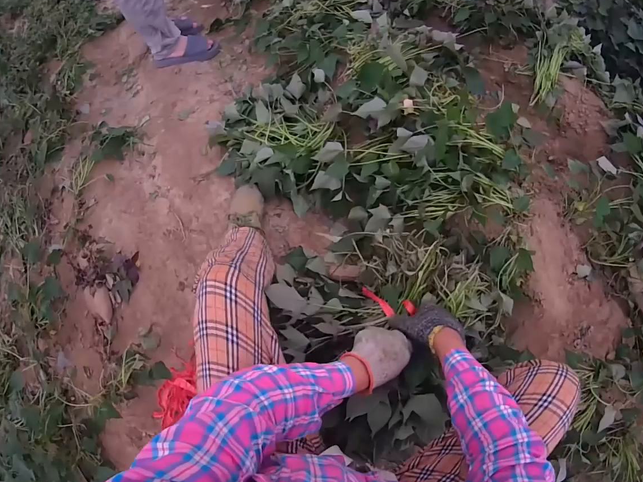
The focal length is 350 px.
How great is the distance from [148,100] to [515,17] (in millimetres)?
1286

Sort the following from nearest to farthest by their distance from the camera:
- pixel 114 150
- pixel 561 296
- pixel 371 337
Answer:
pixel 371 337, pixel 561 296, pixel 114 150

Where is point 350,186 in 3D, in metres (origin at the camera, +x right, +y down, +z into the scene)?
(0.076, -0.148, 0.931)

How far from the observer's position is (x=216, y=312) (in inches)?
16.01

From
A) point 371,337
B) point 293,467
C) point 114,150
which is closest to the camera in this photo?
point 293,467

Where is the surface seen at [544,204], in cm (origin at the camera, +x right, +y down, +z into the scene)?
(54.3, -9.4, 72.4)

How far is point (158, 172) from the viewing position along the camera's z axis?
968 mm

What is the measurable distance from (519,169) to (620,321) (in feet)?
1.57

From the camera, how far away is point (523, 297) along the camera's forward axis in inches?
27.62

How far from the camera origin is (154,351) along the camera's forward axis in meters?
0.74

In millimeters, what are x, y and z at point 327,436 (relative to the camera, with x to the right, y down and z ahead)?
(4, 375, 591)

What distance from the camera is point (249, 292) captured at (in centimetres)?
43.2

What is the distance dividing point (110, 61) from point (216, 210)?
1039 mm

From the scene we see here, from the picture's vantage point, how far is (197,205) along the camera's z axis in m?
0.90

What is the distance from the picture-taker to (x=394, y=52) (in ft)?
2.52

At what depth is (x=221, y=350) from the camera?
1.304 ft

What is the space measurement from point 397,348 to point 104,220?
886mm

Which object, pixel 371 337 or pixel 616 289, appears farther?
pixel 616 289

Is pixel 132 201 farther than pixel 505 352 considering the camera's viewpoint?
Yes

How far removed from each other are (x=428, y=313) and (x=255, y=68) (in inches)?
41.69

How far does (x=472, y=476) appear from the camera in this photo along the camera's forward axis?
27.6 cm

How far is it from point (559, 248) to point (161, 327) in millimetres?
986
